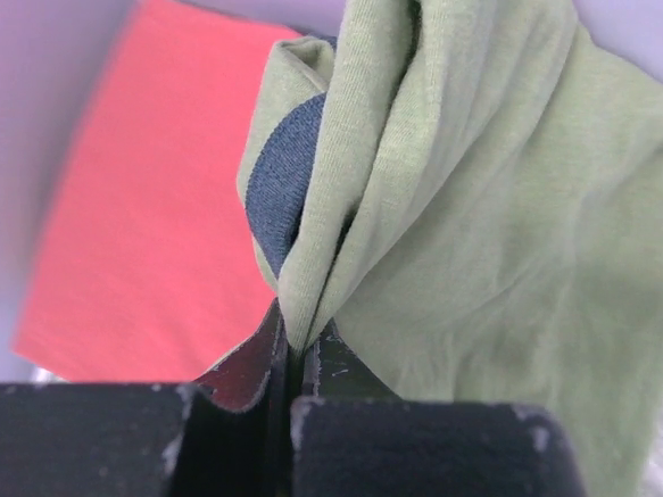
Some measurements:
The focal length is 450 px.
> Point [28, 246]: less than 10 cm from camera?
No.
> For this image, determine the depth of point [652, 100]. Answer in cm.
19.7
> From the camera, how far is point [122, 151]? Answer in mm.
273
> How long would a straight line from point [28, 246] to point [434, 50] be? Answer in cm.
34.1
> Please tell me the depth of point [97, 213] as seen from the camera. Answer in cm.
27.4
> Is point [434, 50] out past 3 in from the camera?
Yes.
